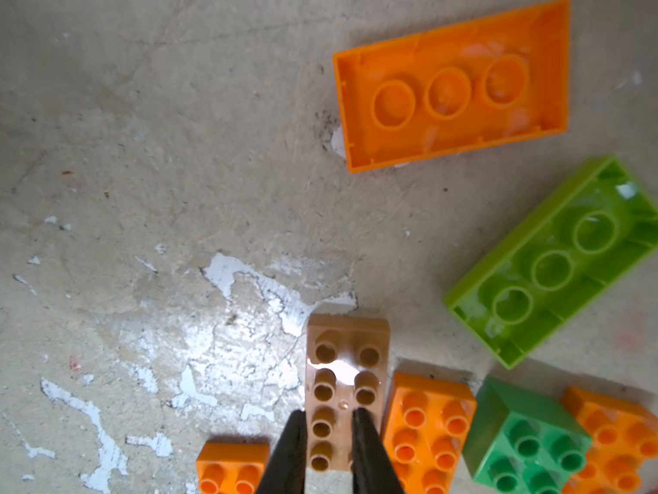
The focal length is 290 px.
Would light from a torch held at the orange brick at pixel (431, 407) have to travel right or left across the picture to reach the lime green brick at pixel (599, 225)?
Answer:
right
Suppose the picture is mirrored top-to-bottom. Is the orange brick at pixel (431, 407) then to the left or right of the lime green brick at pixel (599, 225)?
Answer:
left
